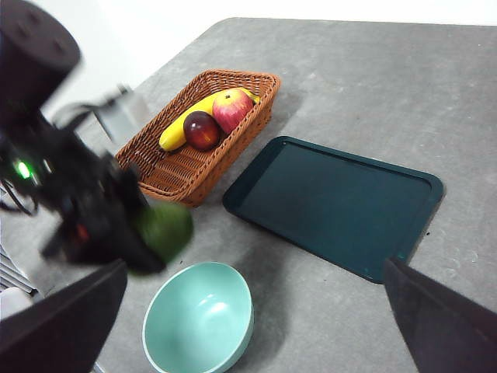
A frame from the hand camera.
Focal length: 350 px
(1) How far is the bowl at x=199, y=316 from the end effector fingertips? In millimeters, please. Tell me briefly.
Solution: About 317 mm.
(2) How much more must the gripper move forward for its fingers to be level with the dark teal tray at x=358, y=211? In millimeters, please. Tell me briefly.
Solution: That'd be 294 mm.
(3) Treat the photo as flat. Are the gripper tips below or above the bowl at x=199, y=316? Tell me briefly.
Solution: The gripper tips appear above the bowl at x=199, y=316 in the photo.
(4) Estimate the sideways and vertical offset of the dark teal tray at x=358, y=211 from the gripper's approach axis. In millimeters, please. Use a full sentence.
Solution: The gripper should go 130 mm to the right and 118 mm down.
